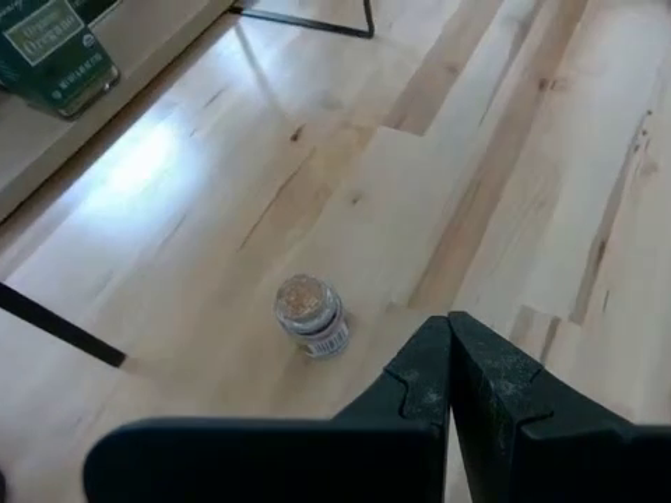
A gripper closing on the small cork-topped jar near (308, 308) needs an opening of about 4 cm.
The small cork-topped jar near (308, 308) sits 27 cm from the camera.
